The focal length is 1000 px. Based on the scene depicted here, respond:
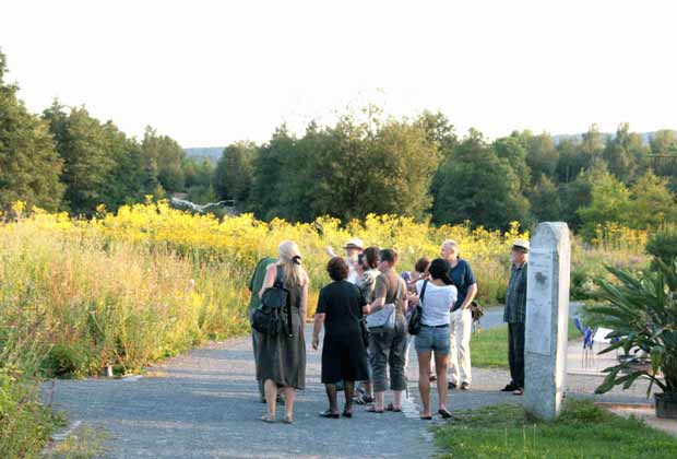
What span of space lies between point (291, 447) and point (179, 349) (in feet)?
24.2

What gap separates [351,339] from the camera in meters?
10.2

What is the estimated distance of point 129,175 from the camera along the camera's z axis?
78.6 m

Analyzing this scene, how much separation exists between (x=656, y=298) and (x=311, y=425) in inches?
155

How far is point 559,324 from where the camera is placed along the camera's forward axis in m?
9.86

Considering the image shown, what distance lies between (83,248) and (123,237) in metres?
6.24

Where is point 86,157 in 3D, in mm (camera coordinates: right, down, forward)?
(-18352, -5215, 72688)

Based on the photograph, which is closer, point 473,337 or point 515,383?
point 515,383

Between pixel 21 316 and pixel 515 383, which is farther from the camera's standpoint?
pixel 515 383

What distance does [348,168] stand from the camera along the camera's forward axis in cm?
5088

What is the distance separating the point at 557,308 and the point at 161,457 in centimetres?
417

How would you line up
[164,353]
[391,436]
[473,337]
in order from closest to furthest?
[391,436] → [164,353] → [473,337]

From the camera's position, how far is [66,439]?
8375 millimetres

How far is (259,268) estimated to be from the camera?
11.4 m

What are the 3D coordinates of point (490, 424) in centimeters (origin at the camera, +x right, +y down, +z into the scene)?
(153, 196, 1002)

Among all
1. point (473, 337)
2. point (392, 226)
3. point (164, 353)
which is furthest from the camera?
point (392, 226)

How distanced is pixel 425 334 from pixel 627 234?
34.7 metres

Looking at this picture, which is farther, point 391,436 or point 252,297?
point 252,297

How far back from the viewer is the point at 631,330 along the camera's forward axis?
10.7 m

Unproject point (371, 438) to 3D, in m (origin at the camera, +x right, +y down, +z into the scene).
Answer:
(0.31, 1.93, 9.21)

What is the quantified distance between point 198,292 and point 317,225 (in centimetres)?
1560

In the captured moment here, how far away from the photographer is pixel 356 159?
50844mm

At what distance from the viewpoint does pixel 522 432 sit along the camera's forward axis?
9.32 metres
